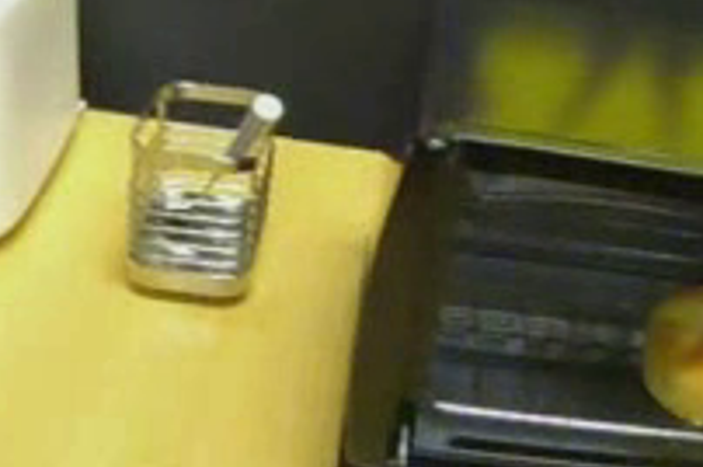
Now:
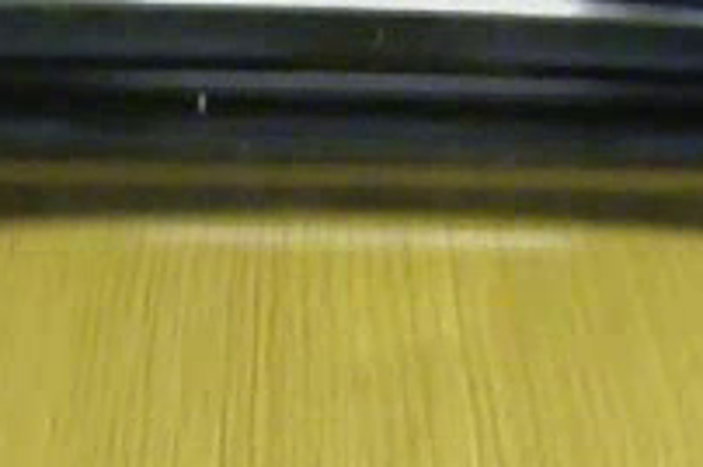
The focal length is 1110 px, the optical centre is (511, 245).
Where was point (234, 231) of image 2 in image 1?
out of view
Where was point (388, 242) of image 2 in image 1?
out of view
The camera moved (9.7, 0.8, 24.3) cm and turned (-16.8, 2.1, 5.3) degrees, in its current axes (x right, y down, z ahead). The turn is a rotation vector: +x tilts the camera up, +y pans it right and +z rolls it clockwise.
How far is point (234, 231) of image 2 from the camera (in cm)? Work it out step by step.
In image 1: out of view, so can't triangulate
Depth ≈ 25.4 cm
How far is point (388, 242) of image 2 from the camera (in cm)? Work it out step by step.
In image 1: out of view, so can't triangulate
Depth ≈ 25.8 cm
